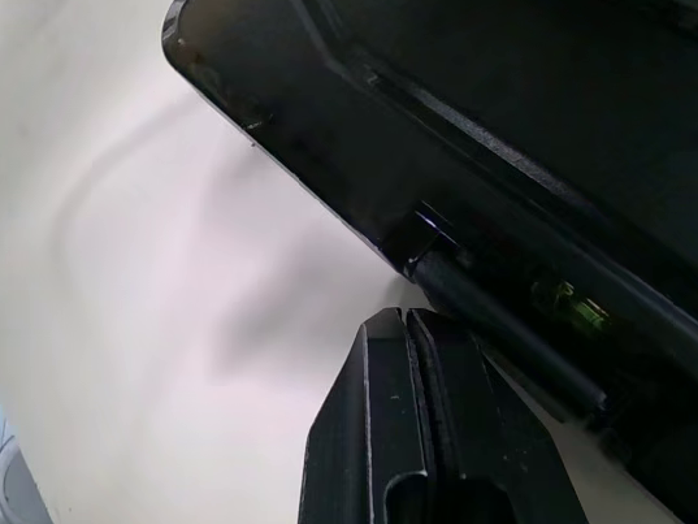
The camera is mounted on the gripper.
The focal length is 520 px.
(1) Please report the distance between the lens and pixel (252, 235).
(A) 0.05 metres
(B) 0.13 metres
(C) 0.08 metres
Solution: (B) 0.13 metres
(2) Roughly how much farther back than pixel (399, 77) is pixel (130, 325)?
(A) 0.08 metres
(B) 0.04 metres
(C) 0.16 metres
(D) 0.29 metres
Solution: (B) 0.04 metres
(3) In terms of depth, which comes first from the camera: pixel (407, 73) or pixel (72, 485)?
(A) pixel (407, 73)
(B) pixel (72, 485)
Solution: (A) pixel (407, 73)
